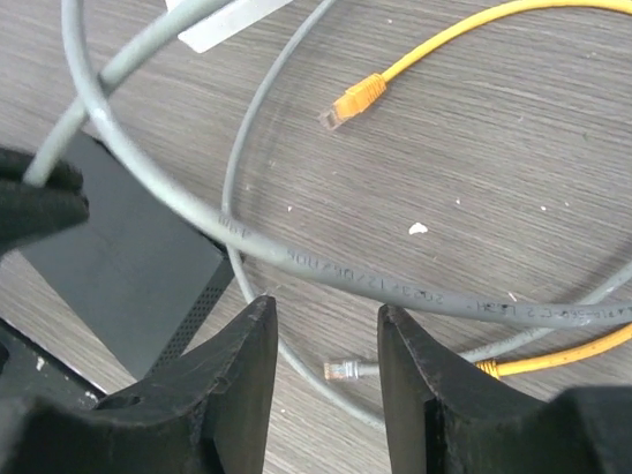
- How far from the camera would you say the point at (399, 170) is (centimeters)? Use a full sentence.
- In this image, the depth of the point at (399, 170) is roughly 29.4 cm.
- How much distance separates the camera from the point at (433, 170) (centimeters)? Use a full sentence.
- The point at (433, 170) appears at a camera distance of 28.7 cm.
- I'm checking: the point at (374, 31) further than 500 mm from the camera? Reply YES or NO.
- NO.
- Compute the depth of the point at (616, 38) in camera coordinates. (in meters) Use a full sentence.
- The point at (616, 38) lies at roughly 0.258 m from the camera.
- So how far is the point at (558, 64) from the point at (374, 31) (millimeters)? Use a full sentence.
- The vector from the point at (558, 64) to the point at (374, 31) has a length of 111 mm.
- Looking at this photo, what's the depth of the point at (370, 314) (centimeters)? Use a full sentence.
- The distance from the camera to the point at (370, 314) is 28.9 cm.
